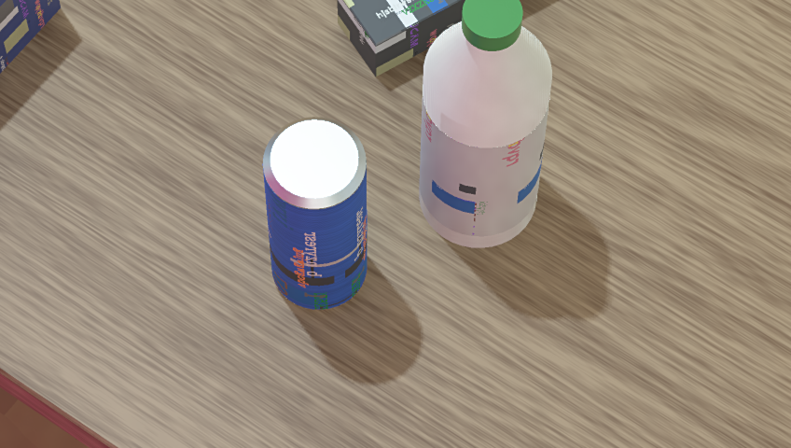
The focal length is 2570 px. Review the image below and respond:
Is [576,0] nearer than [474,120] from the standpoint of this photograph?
No

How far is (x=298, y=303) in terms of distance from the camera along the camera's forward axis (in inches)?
55.83

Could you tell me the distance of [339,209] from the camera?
131.5 cm

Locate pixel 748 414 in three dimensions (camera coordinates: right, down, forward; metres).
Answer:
(0.192, 0.104, 1.399)

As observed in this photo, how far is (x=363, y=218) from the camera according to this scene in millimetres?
1356

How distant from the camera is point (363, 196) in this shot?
1.333 m

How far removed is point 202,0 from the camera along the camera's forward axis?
1.511 meters

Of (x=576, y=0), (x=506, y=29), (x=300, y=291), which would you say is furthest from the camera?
(x=576, y=0)

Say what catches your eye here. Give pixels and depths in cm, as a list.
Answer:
- can (316,212): 131.1 cm

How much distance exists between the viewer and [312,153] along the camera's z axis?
1.316 metres

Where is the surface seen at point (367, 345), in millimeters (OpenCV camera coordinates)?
(-15, 67, 1416)

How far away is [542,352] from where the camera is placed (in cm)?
141.5

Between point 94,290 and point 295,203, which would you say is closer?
point 295,203

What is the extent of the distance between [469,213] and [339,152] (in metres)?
0.116

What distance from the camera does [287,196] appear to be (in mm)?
1308

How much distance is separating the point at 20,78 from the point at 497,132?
0.320m

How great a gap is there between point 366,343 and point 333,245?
3.46 inches

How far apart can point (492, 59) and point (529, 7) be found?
0.228 meters
